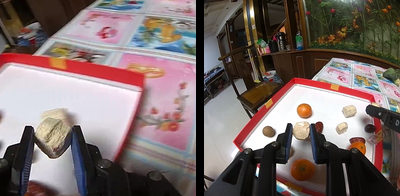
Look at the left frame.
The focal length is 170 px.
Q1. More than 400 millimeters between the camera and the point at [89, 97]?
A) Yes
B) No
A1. B

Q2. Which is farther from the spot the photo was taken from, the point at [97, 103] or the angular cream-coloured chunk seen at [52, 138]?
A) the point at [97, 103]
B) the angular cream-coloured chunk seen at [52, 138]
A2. A

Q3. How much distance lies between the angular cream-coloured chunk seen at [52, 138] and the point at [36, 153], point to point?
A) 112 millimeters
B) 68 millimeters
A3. B

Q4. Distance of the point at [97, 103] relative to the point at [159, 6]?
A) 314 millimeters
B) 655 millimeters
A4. A

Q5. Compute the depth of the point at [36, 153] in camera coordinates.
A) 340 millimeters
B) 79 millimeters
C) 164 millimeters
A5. C

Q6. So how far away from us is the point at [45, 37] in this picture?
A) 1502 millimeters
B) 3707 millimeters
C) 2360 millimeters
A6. A

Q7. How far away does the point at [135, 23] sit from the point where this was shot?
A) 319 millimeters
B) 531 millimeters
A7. A

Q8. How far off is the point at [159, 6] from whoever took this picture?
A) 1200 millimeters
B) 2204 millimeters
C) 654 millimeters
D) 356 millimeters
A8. D

